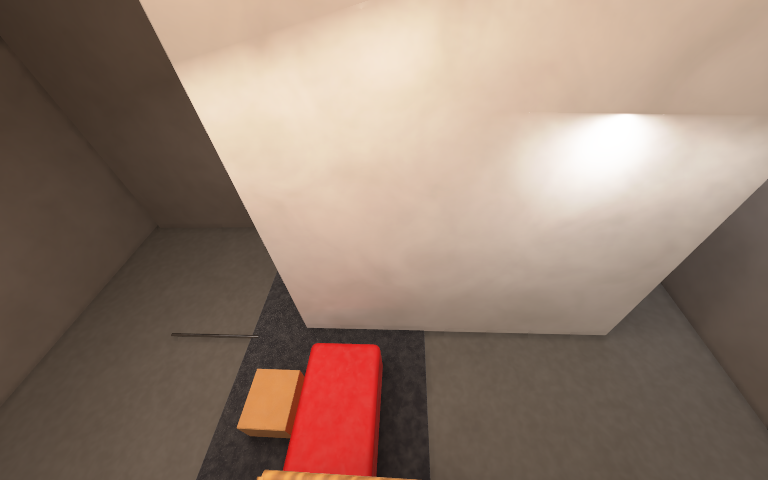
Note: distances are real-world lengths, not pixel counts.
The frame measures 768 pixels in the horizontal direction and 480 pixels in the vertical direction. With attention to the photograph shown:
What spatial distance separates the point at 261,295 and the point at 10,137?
1726mm

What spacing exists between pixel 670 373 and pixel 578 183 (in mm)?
1423

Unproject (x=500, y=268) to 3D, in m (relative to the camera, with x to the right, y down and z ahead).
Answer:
(0.550, 0.135, 1.387)

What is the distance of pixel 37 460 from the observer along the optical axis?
4.964 ft

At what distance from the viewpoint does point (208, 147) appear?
2.117 m

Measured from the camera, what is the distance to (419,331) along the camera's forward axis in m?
1.864

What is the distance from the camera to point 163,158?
220.5 centimetres

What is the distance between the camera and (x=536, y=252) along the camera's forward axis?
1.295m

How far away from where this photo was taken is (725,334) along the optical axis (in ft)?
5.276

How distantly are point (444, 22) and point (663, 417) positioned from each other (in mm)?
2051

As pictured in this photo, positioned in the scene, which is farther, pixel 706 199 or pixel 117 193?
pixel 117 193

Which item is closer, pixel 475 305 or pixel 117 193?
pixel 475 305

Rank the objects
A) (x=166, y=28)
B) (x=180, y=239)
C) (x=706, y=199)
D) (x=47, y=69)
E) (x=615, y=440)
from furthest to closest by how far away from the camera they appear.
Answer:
(x=180, y=239) → (x=47, y=69) → (x=615, y=440) → (x=706, y=199) → (x=166, y=28)

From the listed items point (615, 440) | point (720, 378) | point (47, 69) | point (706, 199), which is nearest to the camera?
point (706, 199)

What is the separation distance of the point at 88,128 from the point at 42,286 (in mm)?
1106

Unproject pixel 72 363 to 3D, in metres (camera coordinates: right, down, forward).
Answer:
(-1.984, 0.787, 1.870)

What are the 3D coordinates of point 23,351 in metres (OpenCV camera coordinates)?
(-2.226, 0.689, 1.813)

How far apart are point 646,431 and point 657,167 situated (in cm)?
133.0

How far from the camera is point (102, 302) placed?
219.1 centimetres

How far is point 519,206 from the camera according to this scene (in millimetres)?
1118

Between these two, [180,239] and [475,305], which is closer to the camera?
[475,305]

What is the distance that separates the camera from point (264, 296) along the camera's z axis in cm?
214.1

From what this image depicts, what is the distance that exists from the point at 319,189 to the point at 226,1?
0.574 meters
